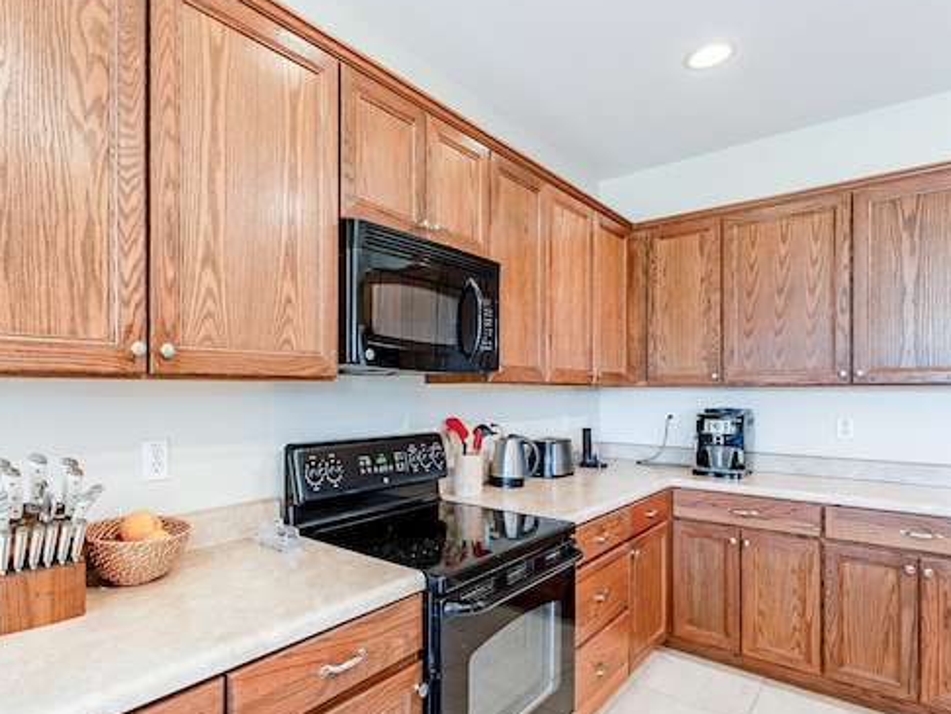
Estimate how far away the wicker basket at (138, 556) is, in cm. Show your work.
Edge pixels: (85, 546), (186, 546)
True span ~ 21.8 cm
Span in pixels = 186 - 85 = 101 px
Focal length ~ 560 px
Depth = focal length * true span / span in pixels = 560 * 21.8 / 101 = 120.9 cm
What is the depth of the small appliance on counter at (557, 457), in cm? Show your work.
Edge pixels: (554, 436), (554, 478)
True span ~ 20.1 cm
Span in pixels = 478 - 436 = 42 px
Depth = focal length * true span / span in pixels = 560 * 20.1 / 42 = 268.0 cm
